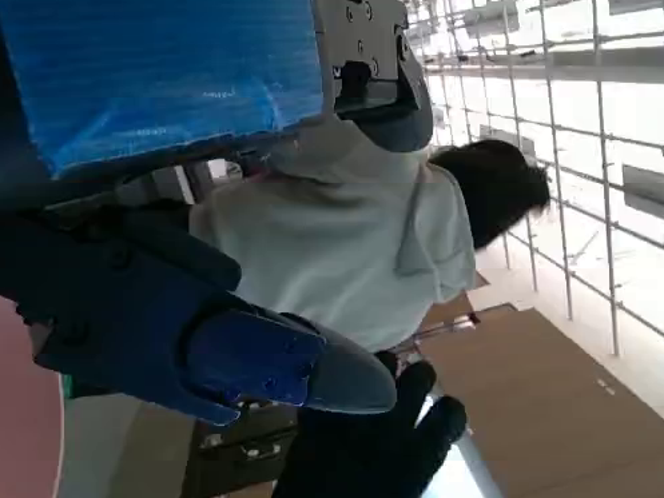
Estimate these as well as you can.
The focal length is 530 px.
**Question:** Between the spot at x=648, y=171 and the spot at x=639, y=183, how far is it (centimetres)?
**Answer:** Approx. 12.0 cm

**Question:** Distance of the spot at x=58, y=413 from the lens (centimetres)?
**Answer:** Approx. 31.6 cm

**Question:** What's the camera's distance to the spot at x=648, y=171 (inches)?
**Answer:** Approx. 132.0 in

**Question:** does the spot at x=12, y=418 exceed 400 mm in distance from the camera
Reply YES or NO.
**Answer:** NO

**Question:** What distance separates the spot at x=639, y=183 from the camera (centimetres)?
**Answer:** Approx. 345.3 cm

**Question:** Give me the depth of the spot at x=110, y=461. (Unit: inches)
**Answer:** Approx. 89.1 in

